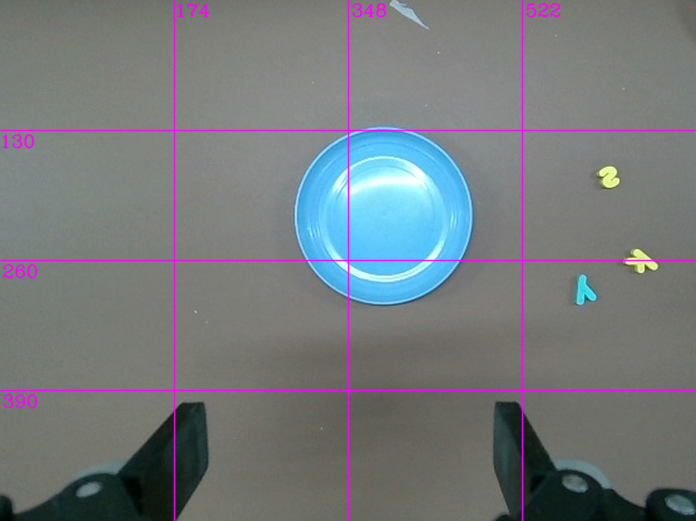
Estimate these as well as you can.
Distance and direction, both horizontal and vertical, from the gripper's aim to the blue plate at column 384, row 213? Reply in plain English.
Shift it 1.1 centimeters right and 4.6 centimeters up.
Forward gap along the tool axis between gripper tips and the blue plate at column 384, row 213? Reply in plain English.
The blue plate at column 384, row 213 is 39.8 centimeters ahead.
